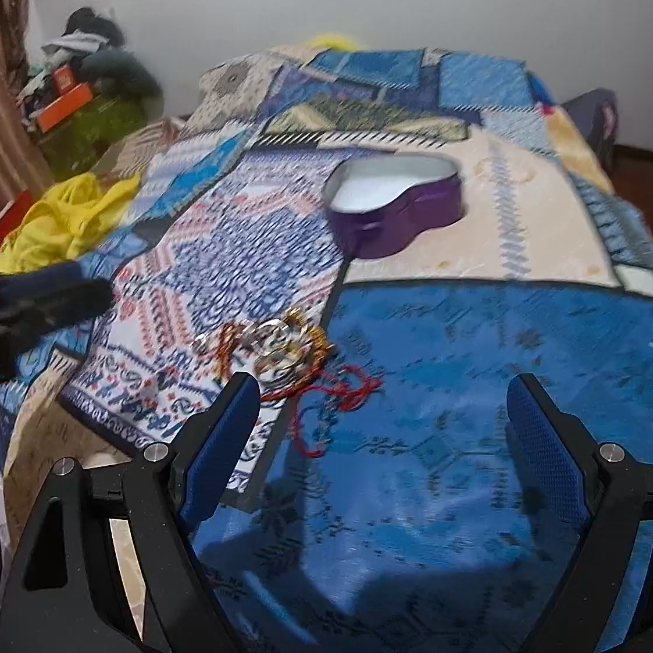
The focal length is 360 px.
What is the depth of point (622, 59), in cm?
108.9
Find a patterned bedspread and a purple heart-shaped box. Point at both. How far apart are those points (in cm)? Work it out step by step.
Patterned bedspread: pixel (479, 366), depth ≈ 15.5 cm
Purple heart-shaped box: pixel (395, 209), depth ≈ 21.5 cm
Offset across the image ≈ 9.0 cm
Depth offset = 21.5 - 15.5 = 6.0 cm
Distance = √(offset across the image² + depth offset²) = √(9.0² + 6.0²) = 10.8 cm
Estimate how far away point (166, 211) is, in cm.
28.1
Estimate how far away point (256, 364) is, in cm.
18.0
